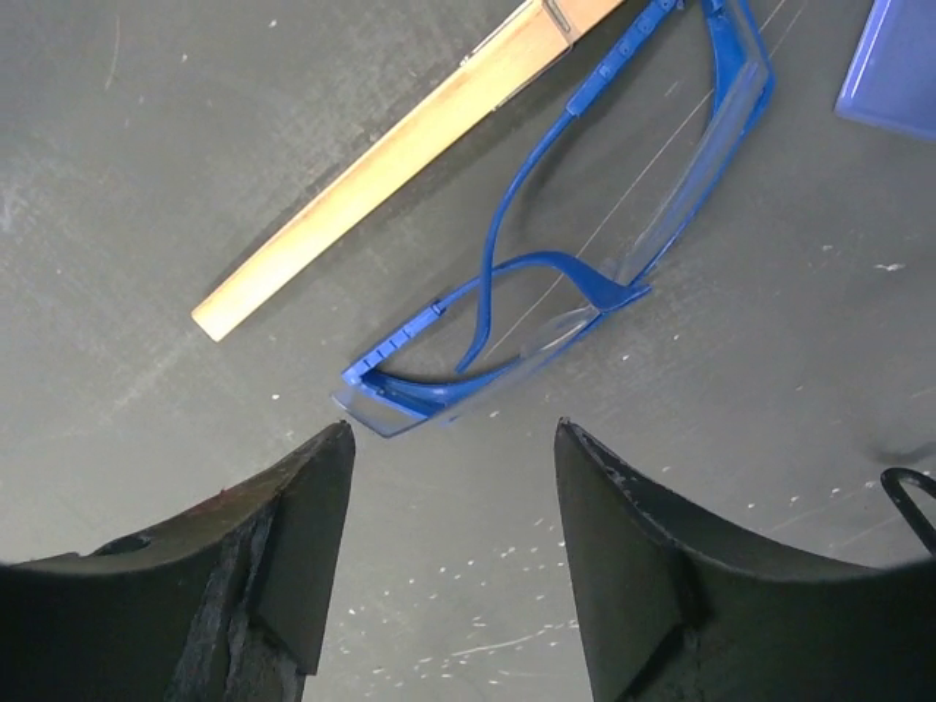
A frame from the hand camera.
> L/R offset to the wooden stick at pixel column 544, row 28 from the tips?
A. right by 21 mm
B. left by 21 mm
A
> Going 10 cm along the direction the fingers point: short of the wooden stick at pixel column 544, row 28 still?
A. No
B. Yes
A
